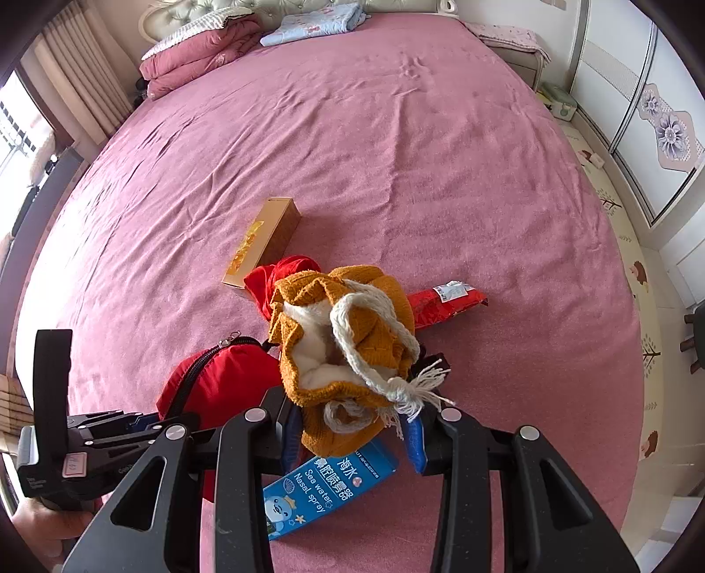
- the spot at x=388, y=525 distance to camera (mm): 180
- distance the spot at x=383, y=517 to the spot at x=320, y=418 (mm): 184
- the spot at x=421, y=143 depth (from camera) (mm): 354
